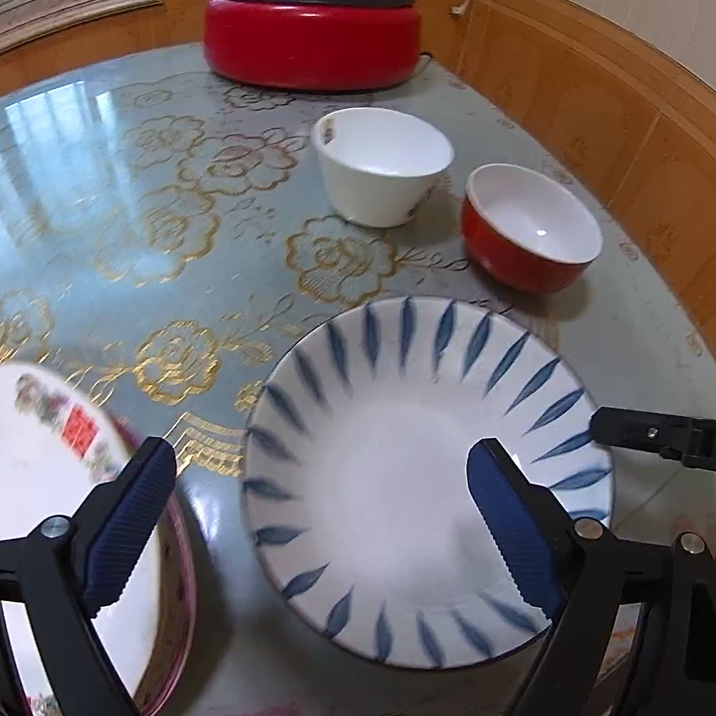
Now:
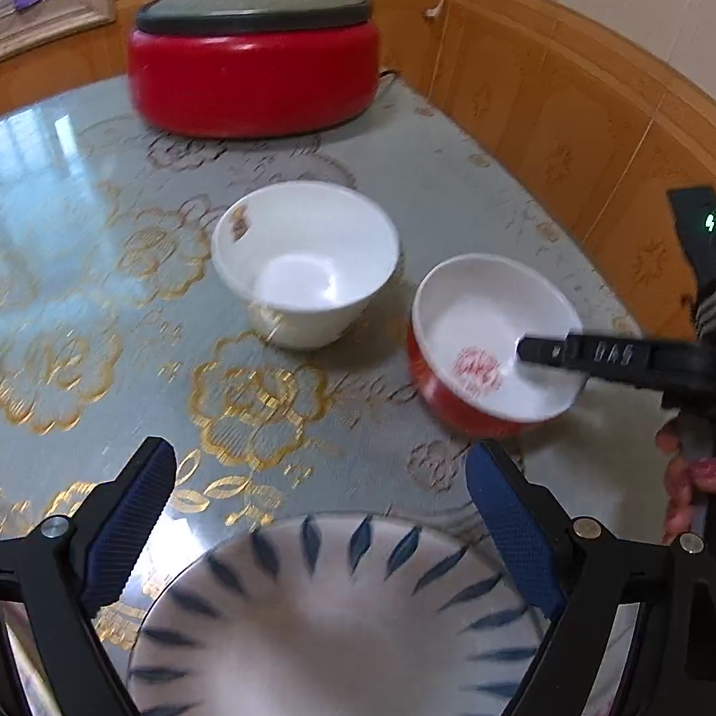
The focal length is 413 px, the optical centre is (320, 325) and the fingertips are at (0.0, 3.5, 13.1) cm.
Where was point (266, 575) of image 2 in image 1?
[367, 362]
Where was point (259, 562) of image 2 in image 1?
[365, 343]
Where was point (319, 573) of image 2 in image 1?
[409, 366]
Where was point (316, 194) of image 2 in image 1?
[389, 116]
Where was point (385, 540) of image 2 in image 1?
[465, 325]
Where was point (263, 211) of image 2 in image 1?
[346, 125]
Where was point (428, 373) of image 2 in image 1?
[485, 237]
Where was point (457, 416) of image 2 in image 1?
[509, 269]
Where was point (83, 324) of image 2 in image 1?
[181, 208]
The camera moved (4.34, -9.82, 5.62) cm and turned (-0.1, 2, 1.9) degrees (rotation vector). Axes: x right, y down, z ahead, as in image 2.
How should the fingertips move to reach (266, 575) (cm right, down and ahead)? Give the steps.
In image 1: (367, 362)
Lens distortion: too large to triangulate
Estimated depth ≈ 16.9 cm
Right of the camera ≈ -2.6 cm
Down from the camera ≈ 11.9 cm
Offset = (right, down, depth) - fingertips = (-2.6, 11.9, 16.9) - (0.0, 3.5, 13.1) = (-2.6, 8.4, 3.8) cm
Is that point where the fingertips would close? no
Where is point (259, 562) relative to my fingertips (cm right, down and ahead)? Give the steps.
In image 1: (365, 343)
Lens distortion: too large to triangulate
Estimated depth ≈ 16.4 cm
Right of the camera ≈ -2.7 cm
Down from the camera ≈ 10.8 cm
Offset = (right, down, depth) - fingertips = (-2.7, 10.8, 16.4) - (0.0, 3.5, 13.1) = (-2.7, 7.3, 3.3) cm
Is that point where the fingertips would close? no
